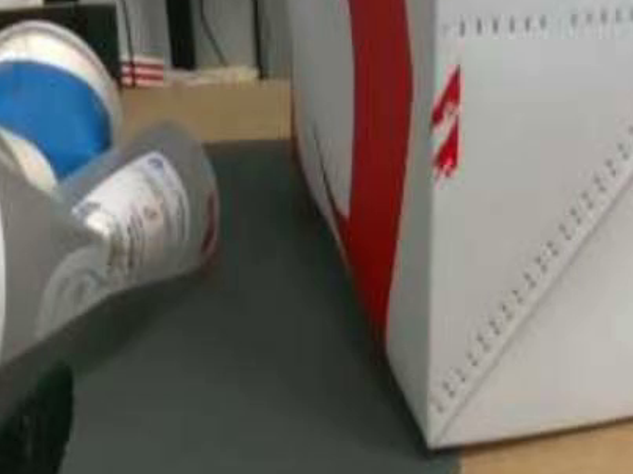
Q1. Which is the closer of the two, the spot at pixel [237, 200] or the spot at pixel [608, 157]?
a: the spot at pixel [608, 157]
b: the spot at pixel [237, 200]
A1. a

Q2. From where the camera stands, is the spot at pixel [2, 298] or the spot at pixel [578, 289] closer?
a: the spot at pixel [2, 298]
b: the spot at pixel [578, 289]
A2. b

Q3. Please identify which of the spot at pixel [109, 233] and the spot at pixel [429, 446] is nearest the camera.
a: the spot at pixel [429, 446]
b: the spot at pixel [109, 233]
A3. a

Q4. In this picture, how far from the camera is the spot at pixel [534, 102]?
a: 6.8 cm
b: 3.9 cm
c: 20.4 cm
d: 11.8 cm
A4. c

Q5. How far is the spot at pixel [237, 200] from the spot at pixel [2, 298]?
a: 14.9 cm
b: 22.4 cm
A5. b

